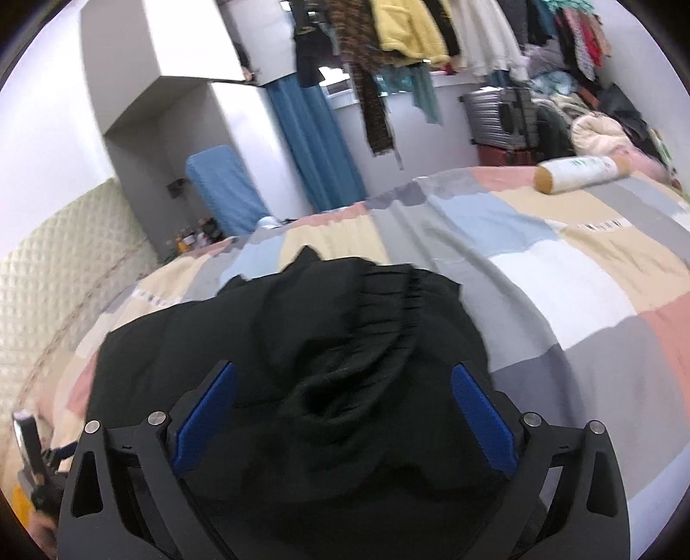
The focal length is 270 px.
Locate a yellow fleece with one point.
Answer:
[405,30]

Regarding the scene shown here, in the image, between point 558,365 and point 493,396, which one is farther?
point 558,365

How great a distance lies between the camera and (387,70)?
1.055 meters

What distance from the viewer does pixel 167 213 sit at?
109.1cm

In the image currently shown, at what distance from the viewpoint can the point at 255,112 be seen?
126.1 centimetres

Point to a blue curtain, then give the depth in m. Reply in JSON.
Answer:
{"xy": [319, 146], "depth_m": 1.691}

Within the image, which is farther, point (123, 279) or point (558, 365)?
point (123, 279)

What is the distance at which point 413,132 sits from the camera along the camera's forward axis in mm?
1690

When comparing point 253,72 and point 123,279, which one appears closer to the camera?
point 123,279

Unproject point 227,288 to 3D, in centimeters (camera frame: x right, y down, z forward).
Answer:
(-20.3, 0.3, 43.0)

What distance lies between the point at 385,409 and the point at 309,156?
191.9 cm

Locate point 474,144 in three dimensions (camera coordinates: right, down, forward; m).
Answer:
(1.006, -1.099, 1.642)

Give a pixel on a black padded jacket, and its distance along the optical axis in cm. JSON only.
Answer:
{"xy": [301, 344], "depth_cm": 13.6}

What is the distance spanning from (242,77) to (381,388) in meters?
1.732

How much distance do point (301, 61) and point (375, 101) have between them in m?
0.626

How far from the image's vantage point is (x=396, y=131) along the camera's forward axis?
1691 mm

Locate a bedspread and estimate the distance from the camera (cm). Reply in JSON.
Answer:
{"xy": [560, 275], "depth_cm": 25.4}

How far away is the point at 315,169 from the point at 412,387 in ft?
6.262

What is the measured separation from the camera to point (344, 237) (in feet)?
1.798

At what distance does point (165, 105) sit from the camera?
2.756ft

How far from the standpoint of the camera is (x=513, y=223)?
379 mm
